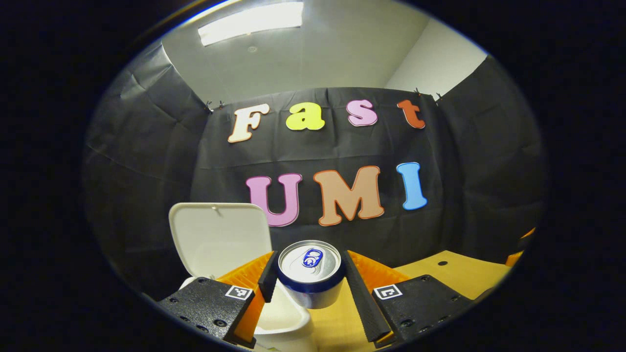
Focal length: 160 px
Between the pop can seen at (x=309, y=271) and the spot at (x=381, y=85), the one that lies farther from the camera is the spot at (x=381, y=85).
